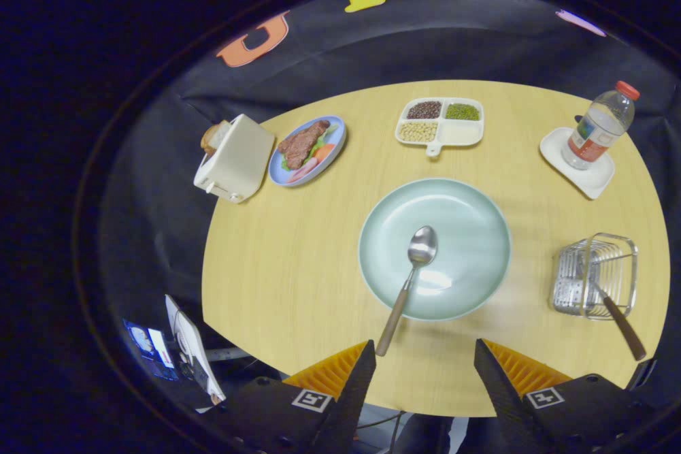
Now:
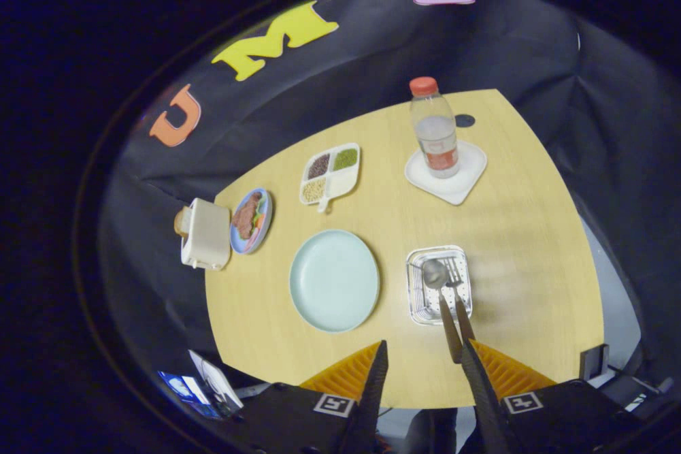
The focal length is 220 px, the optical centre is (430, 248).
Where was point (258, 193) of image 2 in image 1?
[326, 121]
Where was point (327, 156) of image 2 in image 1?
[437, 104]
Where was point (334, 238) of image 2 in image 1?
[450, 188]
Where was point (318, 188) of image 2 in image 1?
[425, 131]
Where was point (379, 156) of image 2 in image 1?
[502, 123]
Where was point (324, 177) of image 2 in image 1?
[435, 121]
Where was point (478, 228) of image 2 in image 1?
[605, 229]
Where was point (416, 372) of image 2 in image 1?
hidden
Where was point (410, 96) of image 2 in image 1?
[523, 81]
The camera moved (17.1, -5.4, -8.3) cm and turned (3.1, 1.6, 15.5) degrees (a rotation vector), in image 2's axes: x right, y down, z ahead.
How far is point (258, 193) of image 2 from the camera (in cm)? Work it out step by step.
Match in image 1: (326, 121)
Lens distortion: too large to triangulate
Estimated depth ≈ 45.9 cm
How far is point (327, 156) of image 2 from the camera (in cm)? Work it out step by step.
Match in image 1: (437, 104)
Lens distortion: too large to triangulate
Estimated depth ≈ 45.6 cm
